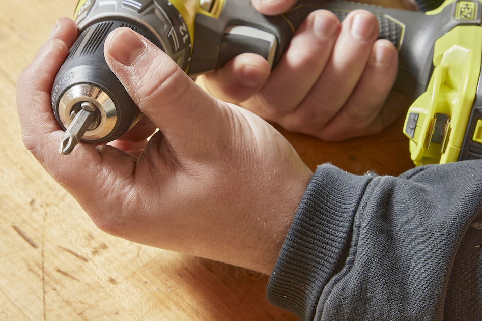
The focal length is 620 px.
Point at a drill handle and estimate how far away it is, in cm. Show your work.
Location: (284, 26)
Edges: (195, 28), (429, 39)
Size in pixels = sqrt((429 - 195)^2 + (39 - 28)^2) = 234 px
True size ≈ 12.4 cm
Depth = focal length * true size / size in pixels = 620 * 12.4 / 234 = 32.9 cm
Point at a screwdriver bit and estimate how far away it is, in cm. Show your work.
Location: (78, 127)
Edges: (61, 153), (92, 104)
Size in pixels = sqrt((92 - 61)^2 + (153 - 104)^2) = 58 px
True size ≈ 2.1 cm
Depth = focal length * true size / size in pixels = 620 * 2.1 / 58 = 22.4 cm
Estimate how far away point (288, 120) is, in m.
0.36
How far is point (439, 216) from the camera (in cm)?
24.9
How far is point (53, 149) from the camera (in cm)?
24.5
